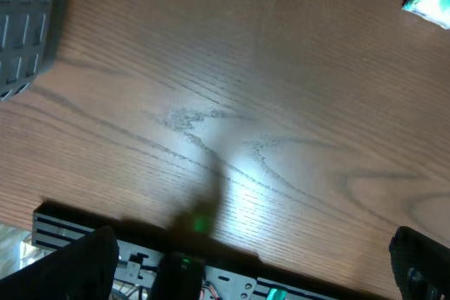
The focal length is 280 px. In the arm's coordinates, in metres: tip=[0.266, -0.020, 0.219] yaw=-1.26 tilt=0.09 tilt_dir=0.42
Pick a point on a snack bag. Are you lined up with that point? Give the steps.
Snack bag: pixel (444, 3)
Going straight down, the gripper lands at: (253, 98)
Gap right in the image ≈ 0.163 m
Gap up in the image ≈ 0.094 m
Image right, in the arm's axes = (cos(yaw), sin(yaw)) = (cos(-1.26), sin(-1.26)) = (0.306, -0.952)
Image up, in the arm's axes = (-sin(yaw), cos(yaw)) = (0.952, 0.306)
Move = gap right × image right + gap up × image up = 0.163 × (0.306, -0.952) + 0.094 × (0.952, 0.306) = (0.139, -0.126) m
New position = tip + move = (0.266, -0.020) + (0.139, -0.126) = (0.405, -0.146) m
Length of the move = √(0.139² + (-0.126)²) = 0.188 m
Lined up (within 0.02 m)? 0.188 ≥ 0.02, so no
